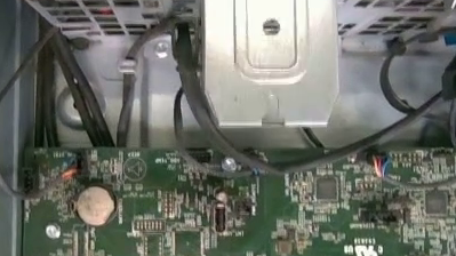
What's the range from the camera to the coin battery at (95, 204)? Depth: 0.237 m.
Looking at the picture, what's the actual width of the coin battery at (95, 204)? I'd estimate 0.020 m.
